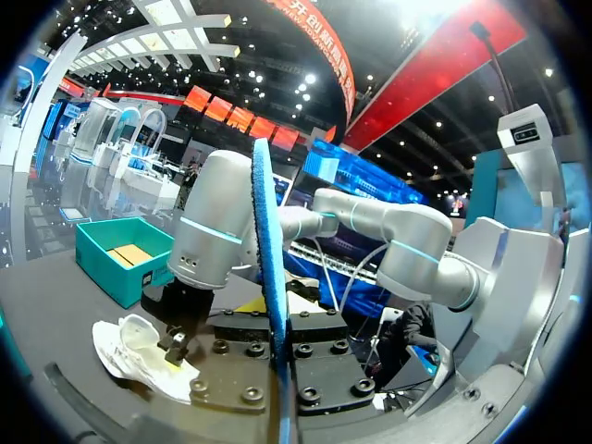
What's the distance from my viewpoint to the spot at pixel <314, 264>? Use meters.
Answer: 2.339 m
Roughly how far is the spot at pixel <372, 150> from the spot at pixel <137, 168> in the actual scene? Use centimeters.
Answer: 733.2 cm
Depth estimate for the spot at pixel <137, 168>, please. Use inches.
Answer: 156.9 in
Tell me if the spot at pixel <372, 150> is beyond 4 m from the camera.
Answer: yes
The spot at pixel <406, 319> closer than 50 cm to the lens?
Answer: no
